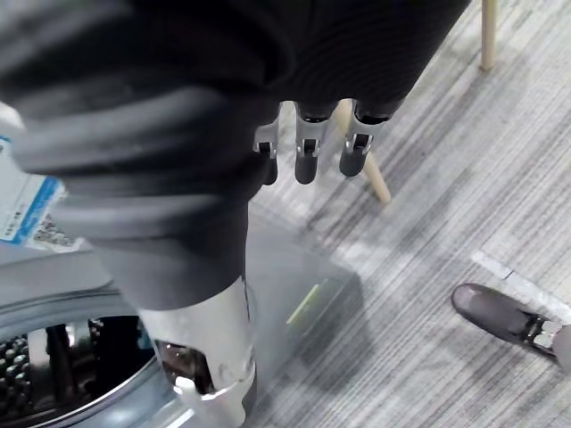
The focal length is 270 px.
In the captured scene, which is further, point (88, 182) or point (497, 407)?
point (497, 407)

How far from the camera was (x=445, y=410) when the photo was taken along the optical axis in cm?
46.9

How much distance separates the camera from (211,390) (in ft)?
0.20

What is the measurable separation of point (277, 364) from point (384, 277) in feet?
0.98

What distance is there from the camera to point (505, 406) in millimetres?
435

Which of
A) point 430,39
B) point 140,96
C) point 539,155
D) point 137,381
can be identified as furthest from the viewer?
point 539,155

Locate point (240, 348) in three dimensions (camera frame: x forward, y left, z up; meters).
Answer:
(0.063, 0.009, -0.029)

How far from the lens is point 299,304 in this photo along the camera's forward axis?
1.586 feet

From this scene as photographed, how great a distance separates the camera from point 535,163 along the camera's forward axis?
1.590ft

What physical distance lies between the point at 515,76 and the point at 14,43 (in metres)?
0.76

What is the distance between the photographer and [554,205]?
0.46m

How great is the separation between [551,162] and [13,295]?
0.73m

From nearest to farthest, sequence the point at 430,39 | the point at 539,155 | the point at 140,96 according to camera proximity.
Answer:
the point at 140,96 → the point at 430,39 → the point at 539,155

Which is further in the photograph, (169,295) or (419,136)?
(419,136)

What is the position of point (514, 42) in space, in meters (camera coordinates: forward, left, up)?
(0.543, -0.485, 0.372)

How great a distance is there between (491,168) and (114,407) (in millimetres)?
747

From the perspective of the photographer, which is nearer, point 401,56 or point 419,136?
point 401,56

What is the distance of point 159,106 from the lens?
4.1 centimetres

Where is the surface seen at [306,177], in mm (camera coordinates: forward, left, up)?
(188, -20, 32)

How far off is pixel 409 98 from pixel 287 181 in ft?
1.16

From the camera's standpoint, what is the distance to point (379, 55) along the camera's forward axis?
6.5cm

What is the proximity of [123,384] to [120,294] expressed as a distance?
0.770ft

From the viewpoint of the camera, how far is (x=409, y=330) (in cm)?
52.2
